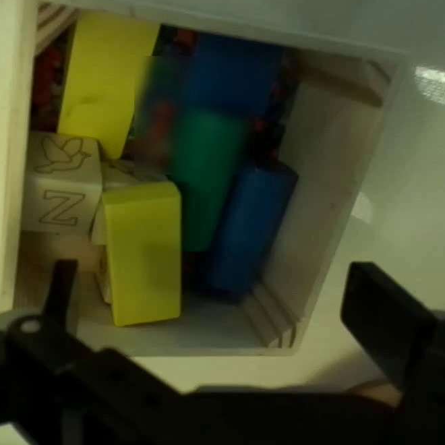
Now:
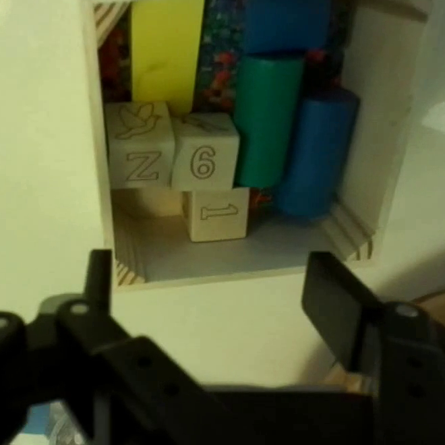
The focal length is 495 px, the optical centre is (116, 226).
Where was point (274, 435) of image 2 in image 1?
on the gripper
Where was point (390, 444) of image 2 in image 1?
on the gripper
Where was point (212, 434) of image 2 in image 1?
on the gripper
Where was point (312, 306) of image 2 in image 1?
on the gripper
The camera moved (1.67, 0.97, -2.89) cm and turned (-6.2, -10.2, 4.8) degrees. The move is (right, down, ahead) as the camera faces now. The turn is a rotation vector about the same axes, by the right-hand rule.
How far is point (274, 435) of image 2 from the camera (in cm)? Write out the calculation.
In image 1: it moves with the camera, so can't triangulate
Depth by eye ≈ 8.4 cm
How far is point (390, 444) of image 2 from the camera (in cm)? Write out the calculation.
In image 1: it moves with the camera, so can't triangulate
Depth by eye ≈ 7.2 cm
